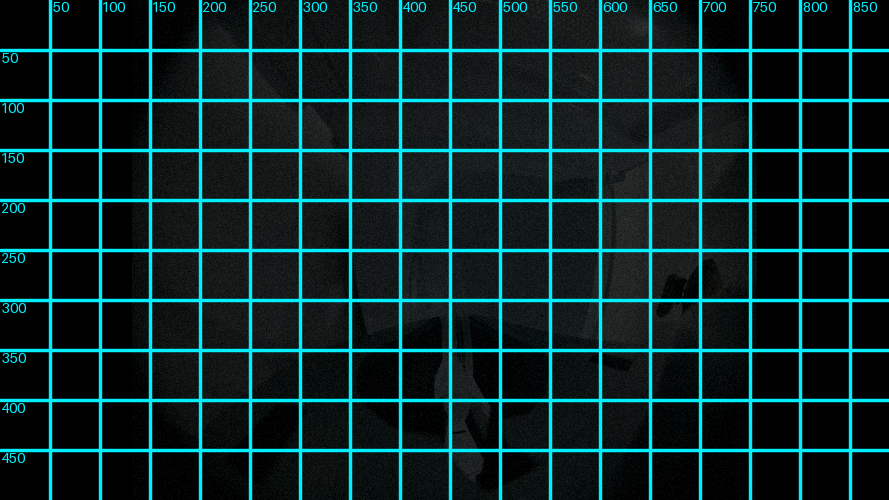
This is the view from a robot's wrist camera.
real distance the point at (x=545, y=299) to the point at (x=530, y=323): 0.06 m
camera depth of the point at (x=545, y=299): 0.18 m
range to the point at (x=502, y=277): 0.30 m
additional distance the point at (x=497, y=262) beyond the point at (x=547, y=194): 0.16 m
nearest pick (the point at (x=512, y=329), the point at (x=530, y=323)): the point at (x=512, y=329)
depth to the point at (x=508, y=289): 0.28 m
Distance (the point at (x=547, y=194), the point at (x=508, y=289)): 0.19 m
